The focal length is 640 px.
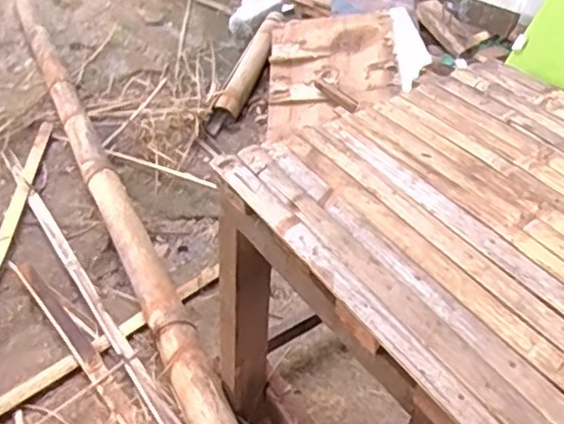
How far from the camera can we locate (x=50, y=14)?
1.965 m

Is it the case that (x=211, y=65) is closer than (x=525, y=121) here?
No

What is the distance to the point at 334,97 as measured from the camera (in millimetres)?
1585

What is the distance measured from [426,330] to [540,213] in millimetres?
206

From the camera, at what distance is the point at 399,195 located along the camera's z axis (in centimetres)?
67.6

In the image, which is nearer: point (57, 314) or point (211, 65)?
point (57, 314)

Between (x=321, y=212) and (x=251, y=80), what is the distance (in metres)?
1.065

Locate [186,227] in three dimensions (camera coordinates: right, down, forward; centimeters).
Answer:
(-19.4, 3.1, 129.8)

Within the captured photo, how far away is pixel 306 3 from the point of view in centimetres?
206.6

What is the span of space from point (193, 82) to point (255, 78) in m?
0.161

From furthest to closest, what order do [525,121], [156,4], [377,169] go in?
[156,4]
[525,121]
[377,169]

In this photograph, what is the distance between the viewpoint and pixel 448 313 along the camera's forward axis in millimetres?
558

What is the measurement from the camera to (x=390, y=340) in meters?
0.532

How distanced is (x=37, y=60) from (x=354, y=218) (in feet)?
4.401

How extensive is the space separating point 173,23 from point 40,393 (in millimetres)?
1294

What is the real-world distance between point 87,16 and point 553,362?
6.119ft

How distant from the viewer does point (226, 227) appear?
28.99 inches

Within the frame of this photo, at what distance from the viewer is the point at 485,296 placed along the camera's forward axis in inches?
22.69

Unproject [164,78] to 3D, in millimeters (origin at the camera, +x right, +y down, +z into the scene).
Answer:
(-306, -346, 1644)

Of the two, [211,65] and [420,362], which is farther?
[211,65]

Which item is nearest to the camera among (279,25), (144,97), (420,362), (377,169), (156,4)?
(420,362)

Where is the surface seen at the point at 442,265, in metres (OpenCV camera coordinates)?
(0.149, 0.049, 0.603)

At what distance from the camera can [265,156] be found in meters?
0.711
